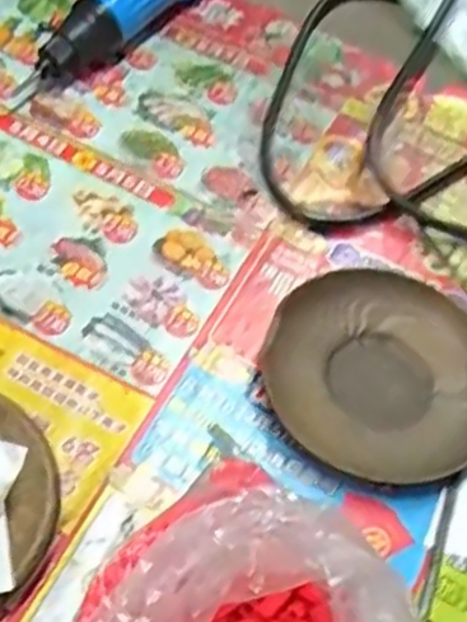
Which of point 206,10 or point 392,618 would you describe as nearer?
point 392,618

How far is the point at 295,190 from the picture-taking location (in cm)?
47.0

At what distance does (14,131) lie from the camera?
18.53 inches

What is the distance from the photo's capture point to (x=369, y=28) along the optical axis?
1.824 feet

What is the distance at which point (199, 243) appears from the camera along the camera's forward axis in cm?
44.4

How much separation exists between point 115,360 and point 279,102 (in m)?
0.204

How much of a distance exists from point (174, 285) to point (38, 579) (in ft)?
0.548

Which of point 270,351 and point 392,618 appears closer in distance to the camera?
point 392,618

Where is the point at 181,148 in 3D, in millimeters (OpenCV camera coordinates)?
(-30, -92, 478)

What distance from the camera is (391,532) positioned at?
36.3 cm

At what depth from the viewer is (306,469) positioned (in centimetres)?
37.5

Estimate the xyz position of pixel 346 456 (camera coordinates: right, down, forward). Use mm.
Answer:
(53, 68, 379)

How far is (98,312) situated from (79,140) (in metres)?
0.117

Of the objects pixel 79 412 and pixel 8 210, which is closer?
pixel 79 412

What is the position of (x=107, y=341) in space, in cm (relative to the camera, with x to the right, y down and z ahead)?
(-6.2, 1.5, 40.2)

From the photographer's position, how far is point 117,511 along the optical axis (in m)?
0.351

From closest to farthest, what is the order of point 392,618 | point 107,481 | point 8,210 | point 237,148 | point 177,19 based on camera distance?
point 392,618 → point 107,481 → point 8,210 → point 237,148 → point 177,19

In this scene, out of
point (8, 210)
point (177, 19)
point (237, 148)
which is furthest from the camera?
point (177, 19)

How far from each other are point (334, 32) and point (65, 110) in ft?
0.605

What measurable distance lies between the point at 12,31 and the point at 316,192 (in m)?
0.212

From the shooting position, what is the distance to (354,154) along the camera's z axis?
49.1 centimetres

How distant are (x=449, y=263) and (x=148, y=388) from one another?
18.3cm

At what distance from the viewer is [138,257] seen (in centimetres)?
43.2
